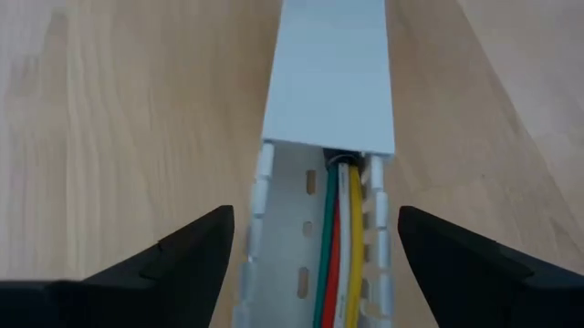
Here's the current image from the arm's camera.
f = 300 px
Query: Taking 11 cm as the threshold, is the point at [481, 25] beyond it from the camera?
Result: yes
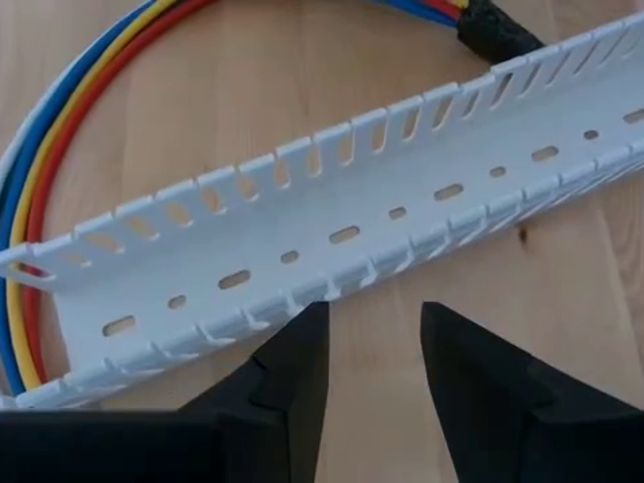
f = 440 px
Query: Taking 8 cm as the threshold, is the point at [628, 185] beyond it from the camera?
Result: yes
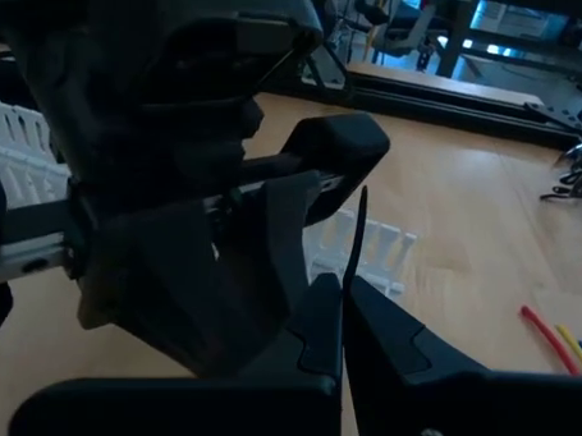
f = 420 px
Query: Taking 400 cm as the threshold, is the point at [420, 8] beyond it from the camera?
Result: no
